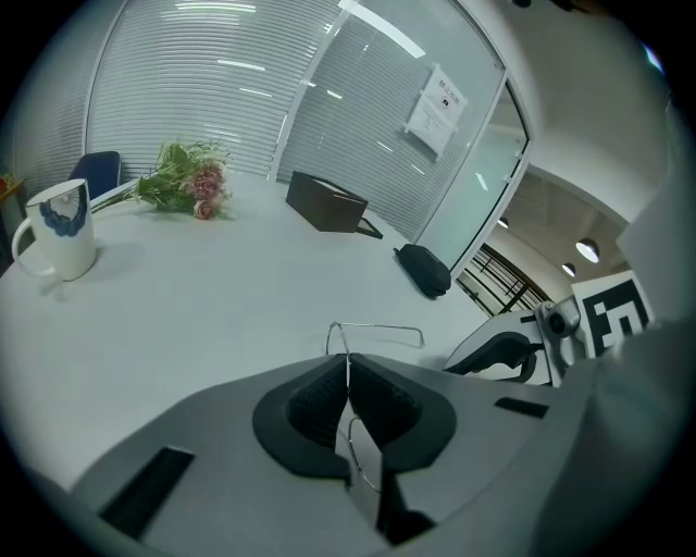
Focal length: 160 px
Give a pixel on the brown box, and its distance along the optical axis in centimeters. (324, 203), 34.4 cm
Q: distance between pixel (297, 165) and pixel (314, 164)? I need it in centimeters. around 8.3 cm
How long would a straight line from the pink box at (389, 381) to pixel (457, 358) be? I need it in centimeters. I can't answer that: there isn't a pink box in the photo.
